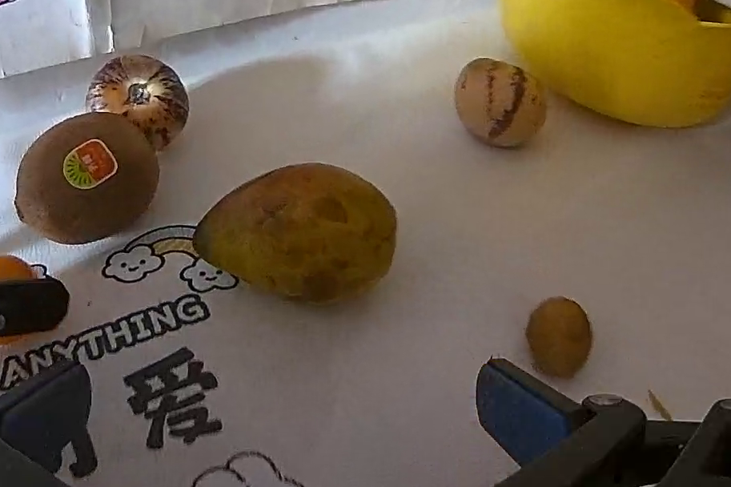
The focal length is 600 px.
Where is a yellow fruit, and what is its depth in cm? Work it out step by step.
Pixel: (305, 230)
Endpoints: (217, 202), (391, 257)
Size in pixels = sqrt((391 - 217)^2 + (257 - 202)^2) = 182 px
Actual size ≈ 6.8 cm
Depth = focal length * actual size / size in pixels = 600 * 6.8 / 182 = 22.4 cm
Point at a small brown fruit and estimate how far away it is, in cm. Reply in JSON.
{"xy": [86, 179], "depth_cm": 23.0}
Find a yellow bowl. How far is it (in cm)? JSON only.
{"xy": [634, 57], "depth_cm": 26.4}
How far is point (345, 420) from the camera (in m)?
0.200
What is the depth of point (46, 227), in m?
0.236
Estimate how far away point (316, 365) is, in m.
0.217
